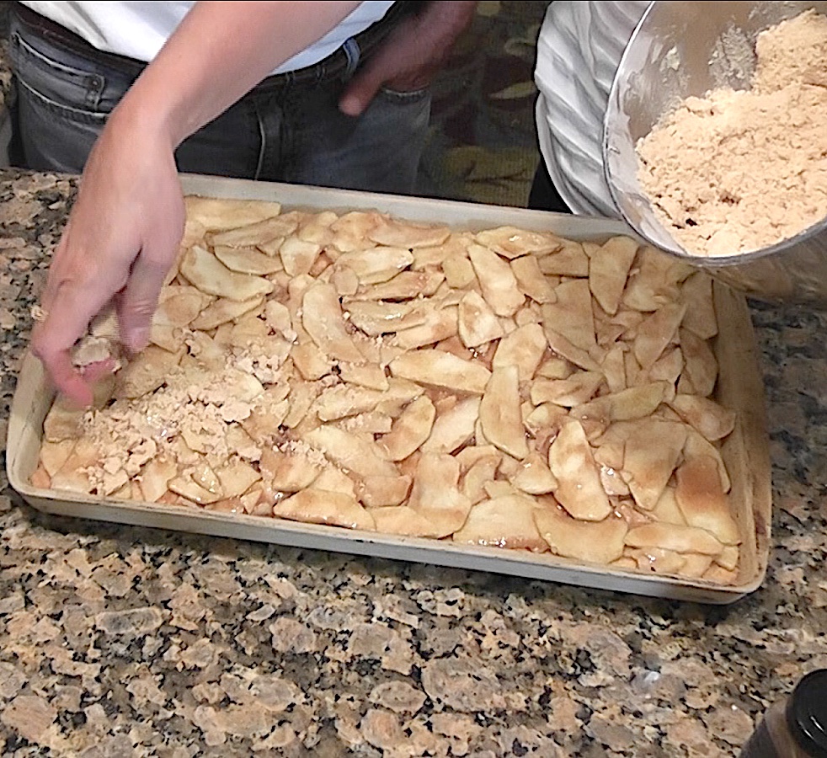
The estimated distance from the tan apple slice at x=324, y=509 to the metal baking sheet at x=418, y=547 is 6.6cm.
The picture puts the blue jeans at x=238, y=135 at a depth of 134.3cm.
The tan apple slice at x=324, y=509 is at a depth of 103.0cm.
